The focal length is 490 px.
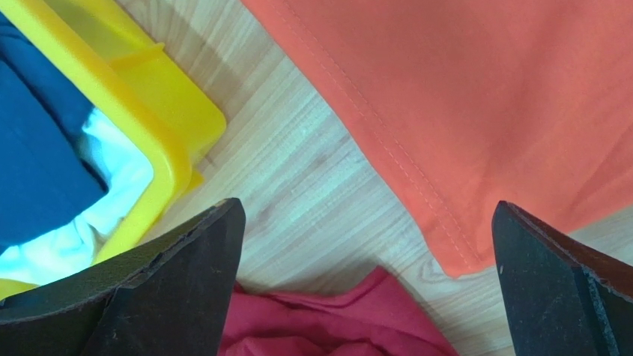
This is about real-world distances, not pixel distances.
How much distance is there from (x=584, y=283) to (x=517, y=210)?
47 millimetres

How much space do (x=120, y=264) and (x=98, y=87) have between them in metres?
0.134

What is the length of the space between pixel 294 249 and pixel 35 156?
0.140 meters

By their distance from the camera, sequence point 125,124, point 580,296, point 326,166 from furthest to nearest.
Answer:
point 326,166, point 125,124, point 580,296

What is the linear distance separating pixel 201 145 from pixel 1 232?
0.439 ft

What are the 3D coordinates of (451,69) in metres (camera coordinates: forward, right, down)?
(0.201, 0.058, -0.046)

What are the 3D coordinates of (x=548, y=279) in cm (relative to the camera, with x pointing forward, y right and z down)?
(10.0, 5.0, 2.2)

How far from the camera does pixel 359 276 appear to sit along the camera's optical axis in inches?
10.84

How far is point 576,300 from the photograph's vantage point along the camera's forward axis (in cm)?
8.6

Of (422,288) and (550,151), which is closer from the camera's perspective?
(550,151)

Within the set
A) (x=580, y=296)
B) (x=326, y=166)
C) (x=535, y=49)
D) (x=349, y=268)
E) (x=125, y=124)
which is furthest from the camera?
(x=349, y=268)

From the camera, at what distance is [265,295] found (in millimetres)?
310

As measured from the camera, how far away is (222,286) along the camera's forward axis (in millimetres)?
134

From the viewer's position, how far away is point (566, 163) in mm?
196

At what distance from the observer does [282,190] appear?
10.75 inches

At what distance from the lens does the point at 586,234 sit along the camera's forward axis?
0.205m

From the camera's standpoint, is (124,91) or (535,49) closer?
(535,49)

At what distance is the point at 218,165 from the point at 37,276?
162 mm

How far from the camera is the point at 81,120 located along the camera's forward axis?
253mm

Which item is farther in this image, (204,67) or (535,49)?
(204,67)

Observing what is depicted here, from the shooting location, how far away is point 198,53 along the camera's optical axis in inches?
10.14

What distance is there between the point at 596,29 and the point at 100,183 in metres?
0.241

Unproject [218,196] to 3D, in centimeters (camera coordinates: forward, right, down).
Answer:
(29.8, -5.7, 1.1)
